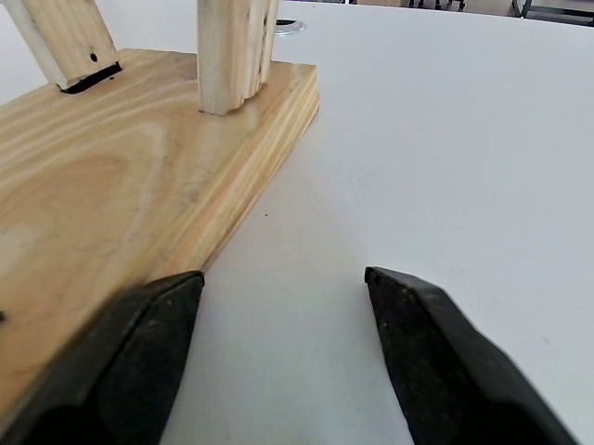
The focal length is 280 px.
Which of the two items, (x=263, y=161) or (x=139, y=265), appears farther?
(x=263, y=161)

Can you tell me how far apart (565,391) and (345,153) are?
0.131m

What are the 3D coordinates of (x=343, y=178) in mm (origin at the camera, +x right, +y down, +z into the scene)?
(26, -35, 142)

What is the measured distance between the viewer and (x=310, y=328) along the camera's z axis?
0.310ft

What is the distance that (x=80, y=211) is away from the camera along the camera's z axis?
10.2 cm

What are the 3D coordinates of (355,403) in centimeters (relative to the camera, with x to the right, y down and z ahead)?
(1.8, 4.4, 8.0)

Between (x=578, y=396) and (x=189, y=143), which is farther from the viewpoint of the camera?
(x=189, y=143)

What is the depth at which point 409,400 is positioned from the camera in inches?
2.78

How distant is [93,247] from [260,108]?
0.100m

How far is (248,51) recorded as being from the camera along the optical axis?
130 mm

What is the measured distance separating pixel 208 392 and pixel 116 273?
1.75 inches

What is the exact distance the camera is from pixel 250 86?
144 millimetres

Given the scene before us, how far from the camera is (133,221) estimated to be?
0.097 m

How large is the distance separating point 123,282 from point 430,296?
0.084m

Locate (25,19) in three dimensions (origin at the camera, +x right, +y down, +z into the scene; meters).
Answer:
(-0.130, -0.111, 0.131)

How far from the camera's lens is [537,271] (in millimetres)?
105

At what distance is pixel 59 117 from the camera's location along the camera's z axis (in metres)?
0.150

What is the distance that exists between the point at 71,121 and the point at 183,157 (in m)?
0.079

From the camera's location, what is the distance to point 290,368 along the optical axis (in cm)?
8.7

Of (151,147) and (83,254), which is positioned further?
(151,147)
